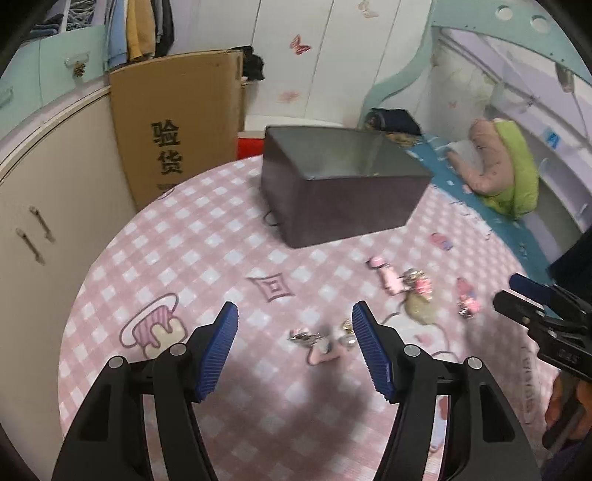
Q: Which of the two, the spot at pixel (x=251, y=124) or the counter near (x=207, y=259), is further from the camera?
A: the spot at pixel (x=251, y=124)
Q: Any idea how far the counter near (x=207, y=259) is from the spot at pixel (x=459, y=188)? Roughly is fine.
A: 139 cm
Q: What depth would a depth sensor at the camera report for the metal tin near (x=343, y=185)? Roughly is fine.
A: 15 cm
